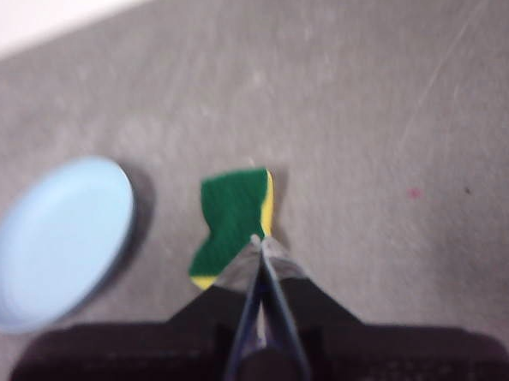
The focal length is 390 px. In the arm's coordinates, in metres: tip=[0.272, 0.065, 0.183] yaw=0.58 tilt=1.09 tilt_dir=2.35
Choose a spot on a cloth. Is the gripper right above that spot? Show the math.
Cloth: at (231, 218)
Going straight down, the gripper lands at: (352, 366)
Offset right in the image ≈ -0.078 m
Offset up in the image ≈ 0.112 m
Image right, in the arm's axes = (cos(yaw), sin(yaw)) = (cos(0.58), sin(0.58)) = (0.836, 0.548)
Image up, in the arm's axes = (-sin(yaw), cos(yaw)) = (-0.548, 0.836)
Move = offset right * image right + offset up * image up = -0.078 * (0.836, 0.548) + 0.112 * (-0.548, 0.836) = (-0.127, 0.051) m
Target = tip + move = (0.272, 0.065) + (-0.127, 0.051) = (0.145, 0.116) m
Length of the move = sqrt((-0.127)^2 + 0.051^2) = 0.137 m
Lined up (within 0.02 m)? 0.137 >= 0.02, so no
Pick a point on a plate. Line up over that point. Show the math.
Plate: at (54, 240)
Going straight down, the gripper lands at: (352, 366)
Offset right in the image ≈ -0.314 m
Offset up in the image ≈ 0.156 m
Image right, in the arm's axes = (cos(yaw), sin(yaw)) = (cos(0.58), sin(0.58)) = (0.836, 0.548)
Image up, in the arm's axes = (-sin(yaw), cos(yaw)) = (-0.548, 0.836)
Move = offset right * image right + offset up * image up = -0.314 * (0.836, 0.548) + 0.156 * (-0.548, 0.836) = (-0.348, -0.042) m
Target = tip + move = (0.272, 0.065) + (-0.348, -0.042) = (-0.076, 0.023) m
Length of the move = sqrt((-0.348)^2 + (-0.042)^2) = 0.351 m
Lined up already (within 0.02 m)? 0.351 >= 0.02, so no
